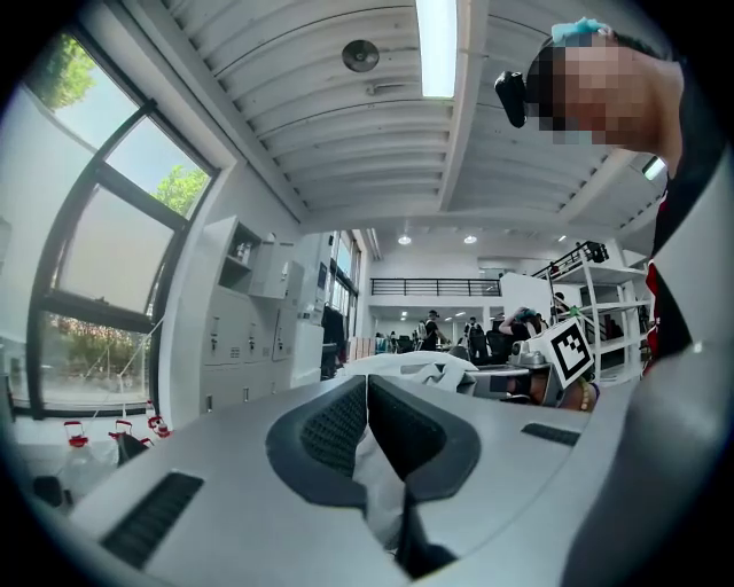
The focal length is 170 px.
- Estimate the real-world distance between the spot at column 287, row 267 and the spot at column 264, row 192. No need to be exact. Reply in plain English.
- They're about 126 cm apart.
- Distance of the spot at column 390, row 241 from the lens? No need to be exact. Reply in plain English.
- 493 cm from the camera.
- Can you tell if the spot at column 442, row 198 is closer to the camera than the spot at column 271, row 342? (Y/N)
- N.
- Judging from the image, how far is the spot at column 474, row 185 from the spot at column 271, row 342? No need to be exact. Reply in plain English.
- Approximately 278 cm.
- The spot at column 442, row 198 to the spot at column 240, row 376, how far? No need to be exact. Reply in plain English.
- About 259 cm.
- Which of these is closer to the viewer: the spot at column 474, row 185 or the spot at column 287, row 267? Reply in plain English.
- The closer one is the spot at column 287, row 267.
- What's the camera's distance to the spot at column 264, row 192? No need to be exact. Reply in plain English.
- Close to 167 cm.
